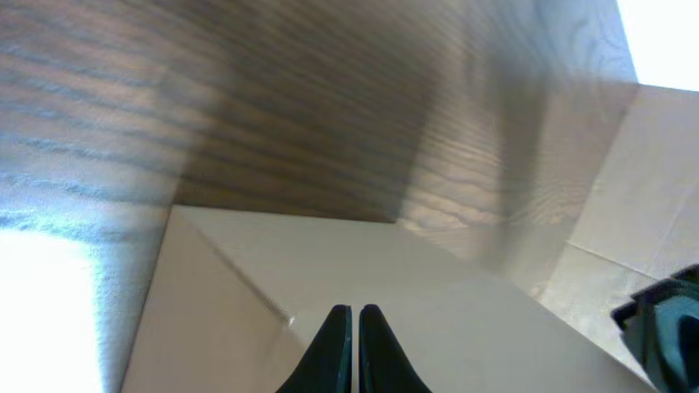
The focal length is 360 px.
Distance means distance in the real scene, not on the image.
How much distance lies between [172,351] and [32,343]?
0.06 metres

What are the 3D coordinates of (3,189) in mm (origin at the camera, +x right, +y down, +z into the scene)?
(-123, -3, 128)

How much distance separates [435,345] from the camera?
0.412 ft

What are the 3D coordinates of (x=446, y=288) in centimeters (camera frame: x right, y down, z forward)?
(5.2, 4.9, 19.3)

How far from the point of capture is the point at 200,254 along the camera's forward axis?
0.15 metres

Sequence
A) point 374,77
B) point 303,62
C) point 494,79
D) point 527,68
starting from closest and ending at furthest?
point 303,62 → point 374,77 → point 494,79 → point 527,68

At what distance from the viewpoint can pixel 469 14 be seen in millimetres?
281

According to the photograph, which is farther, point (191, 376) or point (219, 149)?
point (219, 149)

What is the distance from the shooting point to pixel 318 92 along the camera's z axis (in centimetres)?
20.8

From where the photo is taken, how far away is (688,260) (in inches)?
30.29

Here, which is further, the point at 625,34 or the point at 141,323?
the point at 625,34

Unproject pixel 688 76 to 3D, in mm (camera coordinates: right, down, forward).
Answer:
(678, -241, 706)

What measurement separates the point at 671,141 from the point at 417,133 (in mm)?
814

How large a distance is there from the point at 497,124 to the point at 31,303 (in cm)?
39.7

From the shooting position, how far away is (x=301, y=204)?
0.759 ft

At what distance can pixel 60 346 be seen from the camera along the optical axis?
162mm

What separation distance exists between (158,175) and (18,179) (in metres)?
0.05

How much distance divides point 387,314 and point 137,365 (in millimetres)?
135

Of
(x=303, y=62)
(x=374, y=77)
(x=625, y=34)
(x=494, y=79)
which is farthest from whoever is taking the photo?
(x=625, y=34)

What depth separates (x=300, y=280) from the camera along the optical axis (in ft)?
0.45

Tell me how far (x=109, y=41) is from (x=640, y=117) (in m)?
1.02

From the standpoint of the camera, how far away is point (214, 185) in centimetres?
18.5

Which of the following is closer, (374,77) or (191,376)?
(191,376)
